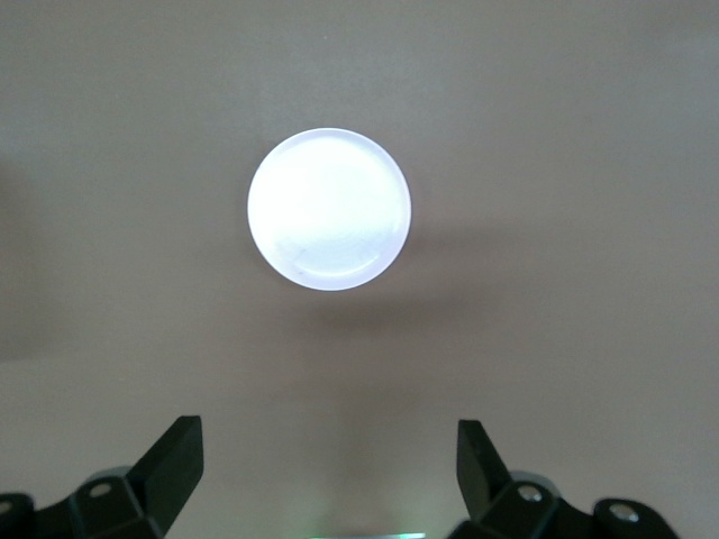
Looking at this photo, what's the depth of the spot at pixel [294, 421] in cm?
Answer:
58.1 cm or so.
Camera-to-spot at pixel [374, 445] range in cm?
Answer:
It's 59.1 cm away.
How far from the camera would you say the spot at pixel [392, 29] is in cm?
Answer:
The spot at pixel [392, 29] sits about 46.4 cm away.
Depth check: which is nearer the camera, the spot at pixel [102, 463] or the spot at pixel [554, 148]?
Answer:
That's the spot at pixel [554, 148].
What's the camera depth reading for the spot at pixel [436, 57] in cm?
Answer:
Maybe 47.1 cm.
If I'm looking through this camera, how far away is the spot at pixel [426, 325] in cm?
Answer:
Roughly 54.9 cm.
